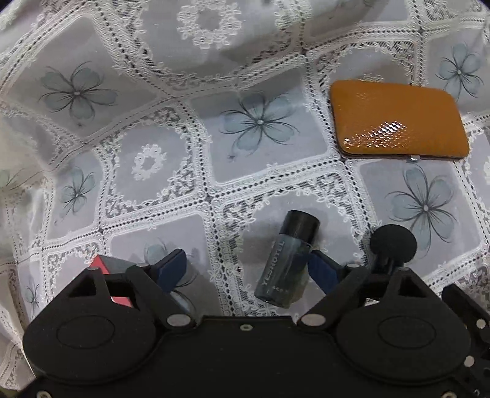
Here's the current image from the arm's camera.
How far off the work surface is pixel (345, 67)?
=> Approx. 3.2 cm
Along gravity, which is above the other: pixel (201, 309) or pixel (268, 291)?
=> Pixel (268, 291)
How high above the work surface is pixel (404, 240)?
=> Approx. 2.8 cm
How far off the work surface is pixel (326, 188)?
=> Approx. 0.0 cm
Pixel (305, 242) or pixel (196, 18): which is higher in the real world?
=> Pixel (196, 18)
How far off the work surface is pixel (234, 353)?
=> Approx. 11.8 cm
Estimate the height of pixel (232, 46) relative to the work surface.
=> Approx. 8.2 cm
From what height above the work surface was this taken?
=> Approx. 17.2 cm
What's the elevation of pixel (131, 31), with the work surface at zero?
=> Approx. 12.2 cm
